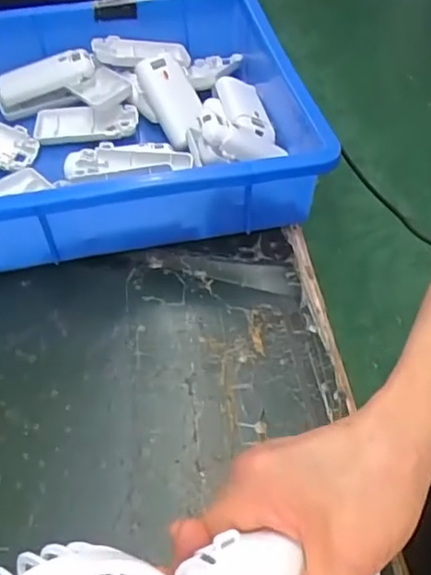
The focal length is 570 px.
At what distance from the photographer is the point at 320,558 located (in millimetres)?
214

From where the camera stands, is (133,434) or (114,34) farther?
(114,34)

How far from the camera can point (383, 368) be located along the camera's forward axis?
4.255 feet

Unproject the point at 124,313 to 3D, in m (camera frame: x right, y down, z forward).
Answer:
(-0.065, 0.019, 0.416)

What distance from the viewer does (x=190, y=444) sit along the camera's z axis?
13.89 inches

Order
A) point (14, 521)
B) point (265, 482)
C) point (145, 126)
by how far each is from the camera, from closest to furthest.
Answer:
point (265, 482) < point (14, 521) < point (145, 126)

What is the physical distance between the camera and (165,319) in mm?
412

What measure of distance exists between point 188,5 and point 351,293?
1.007 m

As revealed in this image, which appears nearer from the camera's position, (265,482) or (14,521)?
(265,482)

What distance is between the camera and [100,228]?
417 mm

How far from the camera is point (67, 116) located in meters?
0.560

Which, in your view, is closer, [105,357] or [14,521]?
[14,521]

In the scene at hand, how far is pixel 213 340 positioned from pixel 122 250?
107 millimetres

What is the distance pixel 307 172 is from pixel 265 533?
25.0cm

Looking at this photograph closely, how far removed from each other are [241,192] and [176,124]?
15.8 centimetres

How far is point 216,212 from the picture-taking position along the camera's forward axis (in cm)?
42.8

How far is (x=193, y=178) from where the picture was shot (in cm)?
39.0

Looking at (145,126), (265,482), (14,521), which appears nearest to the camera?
(265,482)

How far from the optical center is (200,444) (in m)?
0.353

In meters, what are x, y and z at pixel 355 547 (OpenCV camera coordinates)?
(0.051, 0.094, 0.212)

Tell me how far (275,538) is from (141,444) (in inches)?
5.61

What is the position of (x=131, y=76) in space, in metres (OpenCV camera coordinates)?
(-0.081, -0.203, 0.544)

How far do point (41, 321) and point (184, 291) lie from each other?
0.105m
